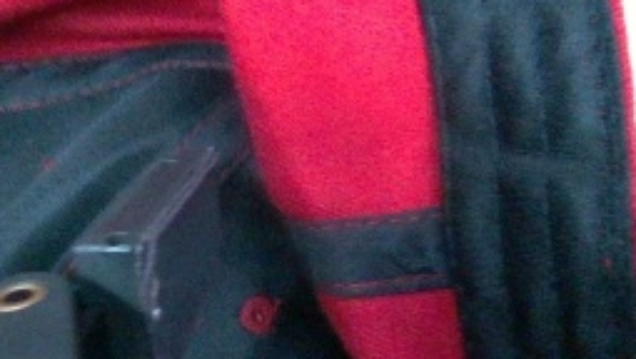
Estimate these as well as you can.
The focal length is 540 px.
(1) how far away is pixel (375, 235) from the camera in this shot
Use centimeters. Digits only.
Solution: 9.9
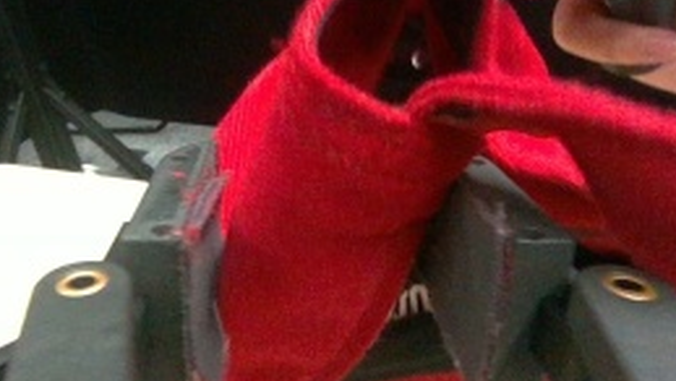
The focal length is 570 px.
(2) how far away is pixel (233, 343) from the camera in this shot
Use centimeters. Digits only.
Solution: 11.5
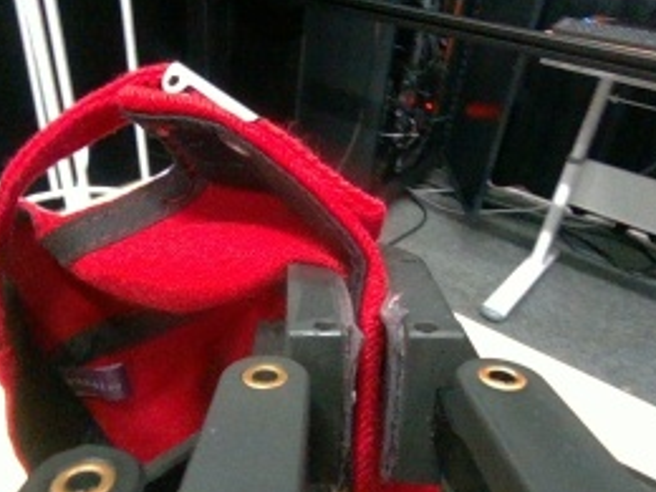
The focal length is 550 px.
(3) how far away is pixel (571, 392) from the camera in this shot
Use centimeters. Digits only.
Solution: 53.5
